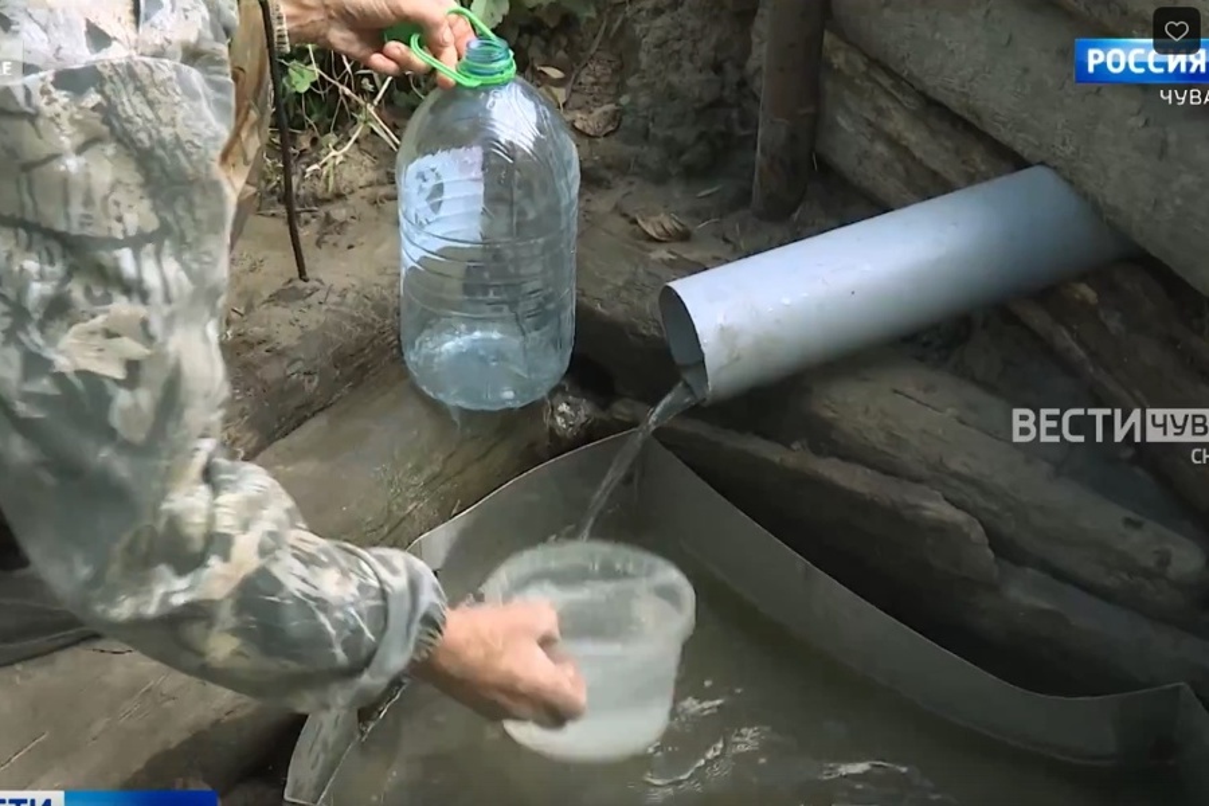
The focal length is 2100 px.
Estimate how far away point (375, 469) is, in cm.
167.7
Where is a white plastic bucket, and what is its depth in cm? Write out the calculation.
Location: (606, 640)
Opposite edges: (590, 540), (622, 758)
Size in pixels = √((622 - 590)² + (758 - 540)²) = 220 px
Real size ≈ 16.4 cm
Depth = focal length × real size / size in pixels = 2100 × 16.4 / 220 = 156.5 cm
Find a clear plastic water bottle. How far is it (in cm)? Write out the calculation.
Location: (488, 235)
Opposite edges: (472, 15), (488, 410)
Size in pixels = √((488 - 472)² + (410 - 15)²) = 395 px
Real size ≈ 34.7 cm
Depth = focal length × real size / size in pixels = 2100 × 34.7 / 395 = 184.5 cm
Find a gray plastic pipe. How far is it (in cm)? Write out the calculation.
Location: (881, 280)
Opposite edges: (668, 344), (1095, 211)
Size in pixels = √((1095 - 668)² + (344 - 211)²) = 447 px
Real size ≈ 34.5 cm
Depth = focal length × real size / size in pixels = 2100 × 34.5 / 447 = 162.1 cm
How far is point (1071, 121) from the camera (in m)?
1.584
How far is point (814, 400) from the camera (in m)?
1.687
